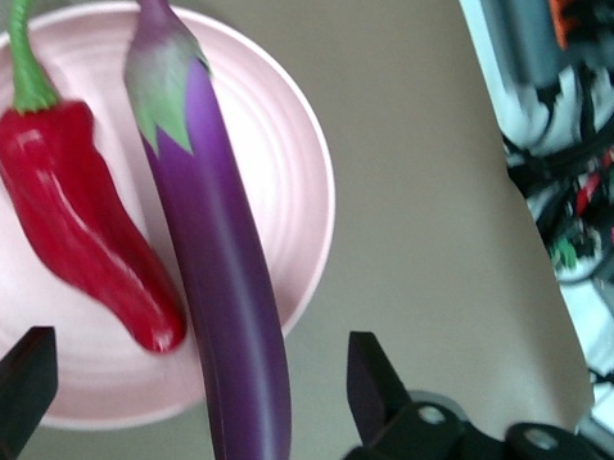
Operator: I need to know whether the purple eggplant is less than 90 millimeters from the hand's fingertips. True or false?
Robot: True
Operator: left shift needed to align gripper with the pepper at <80, 229>? True or false?
Robot: True
Operator: My camera shows the pepper at <80, 229>; should I move up or down in this frame to point straight at it? Reply in plain English.
Robot: Up, in the image.
Operator: Determine if the end effector, advanced 18 millimeters along its pointing direction, would still be short of the pepper at <80, 229>. True or false?
Robot: True
